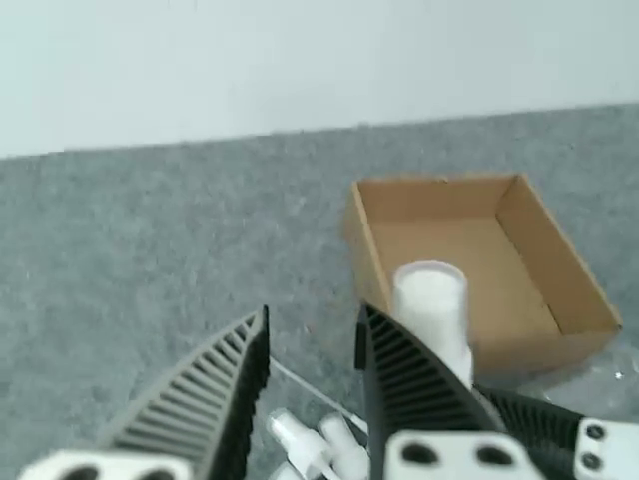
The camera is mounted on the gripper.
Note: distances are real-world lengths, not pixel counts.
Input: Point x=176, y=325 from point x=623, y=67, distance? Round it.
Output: 70 centimeters
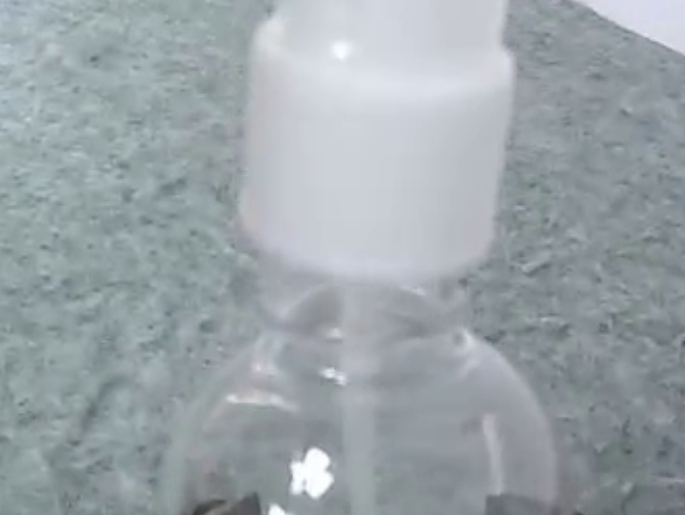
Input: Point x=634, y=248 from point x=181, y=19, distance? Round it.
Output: 26 centimeters
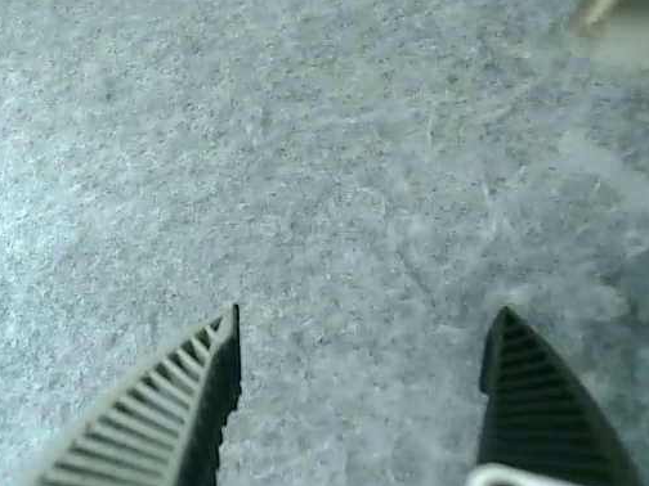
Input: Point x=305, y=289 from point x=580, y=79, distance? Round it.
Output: 12 centimeters
